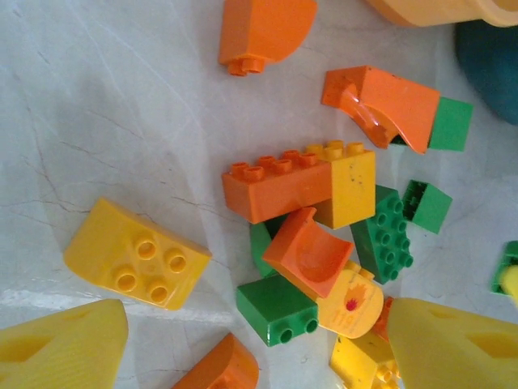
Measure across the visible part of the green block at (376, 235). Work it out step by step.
True size ~ 3.4 cm
Edge pixels: (354, 239), (405, 230)
Apparent size = sqrt((405 - 354)**2 + (239 - 230)**2) = 52 px
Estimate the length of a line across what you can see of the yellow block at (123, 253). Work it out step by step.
True size ~ 5.9 cm
Edge pixels: (78, 231), (192, 287)
Apparent size = sqrt((192 - 78)**2 + (287 - 231)**2) = 127 px
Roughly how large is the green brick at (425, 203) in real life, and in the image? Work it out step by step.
True size ~ 3.1 cm
Edge pixels: (416, 225), (433, 186)
Apparent size = sqrt((433 - 416)**2 + (225 - 186)**2) = 43 px
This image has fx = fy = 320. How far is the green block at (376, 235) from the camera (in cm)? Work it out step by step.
Distance from the camera = focal length * true size / apparent size = 320 * 3.4 / 52 = 20.9 cm
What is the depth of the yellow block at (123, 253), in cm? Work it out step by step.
Distance from the camera = focal length * true size / apparent size = 320 * 5.9 / 127 = 14.9 cm
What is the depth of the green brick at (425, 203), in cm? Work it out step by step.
Distance from the camera = focal length * true size / apparent size = 320 * 3.1 / 43 = 23.1 cm
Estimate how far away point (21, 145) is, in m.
0.125
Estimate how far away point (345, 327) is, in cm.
19.7
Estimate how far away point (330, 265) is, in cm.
15.6
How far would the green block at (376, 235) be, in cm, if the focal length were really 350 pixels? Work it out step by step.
Distance from the camera = focal length * true size / apparent size = 350 * 3.4 / 52 = 22.9 cm
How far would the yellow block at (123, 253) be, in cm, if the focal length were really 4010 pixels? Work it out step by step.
Distance from the camera = focal length * true size / apparent size = 4010 * 5.9 / 127 = 186.3 cm
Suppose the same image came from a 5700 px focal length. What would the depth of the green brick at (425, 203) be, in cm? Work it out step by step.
Distance from the camera = focal length * true size / apparent size = 5700 * 3.1 / 43 = 410.9 cm
